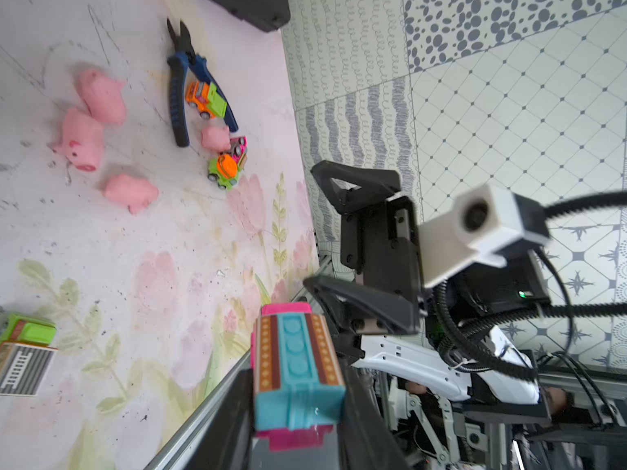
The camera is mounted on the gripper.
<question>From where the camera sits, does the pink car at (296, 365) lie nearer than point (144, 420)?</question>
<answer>Yes</answer>
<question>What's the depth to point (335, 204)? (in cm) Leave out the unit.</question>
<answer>26.5</answer>
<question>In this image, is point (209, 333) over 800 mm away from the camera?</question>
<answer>No</answer>
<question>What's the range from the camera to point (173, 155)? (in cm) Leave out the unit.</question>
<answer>33.4</answer>
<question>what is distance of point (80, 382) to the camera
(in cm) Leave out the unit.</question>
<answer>23.1</answer>
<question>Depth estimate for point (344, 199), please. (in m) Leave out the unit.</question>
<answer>0.269</answer>
